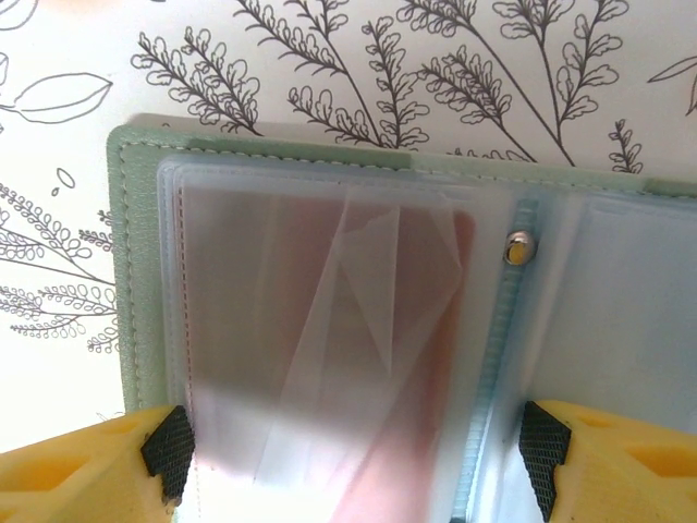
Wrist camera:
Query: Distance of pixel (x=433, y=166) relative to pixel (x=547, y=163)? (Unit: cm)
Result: 2.2 cm
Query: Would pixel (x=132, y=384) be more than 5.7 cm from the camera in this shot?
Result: Yes
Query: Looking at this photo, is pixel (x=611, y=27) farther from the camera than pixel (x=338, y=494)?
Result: No
